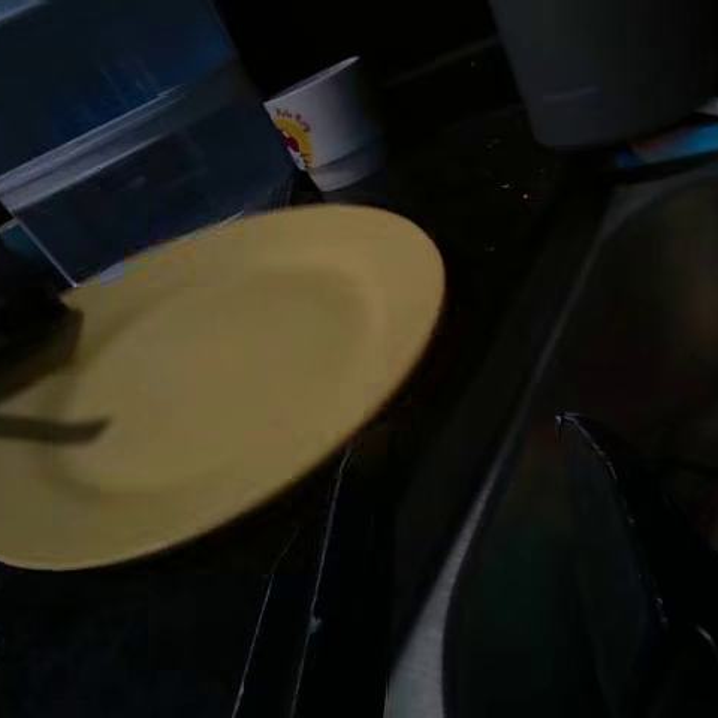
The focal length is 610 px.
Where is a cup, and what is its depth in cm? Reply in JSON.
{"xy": [331, 127], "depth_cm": 45.6}
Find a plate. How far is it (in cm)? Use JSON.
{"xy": [307, 343], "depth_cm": 24.0}
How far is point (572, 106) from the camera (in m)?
0.34
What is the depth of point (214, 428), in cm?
21.5
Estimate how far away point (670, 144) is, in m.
0.35
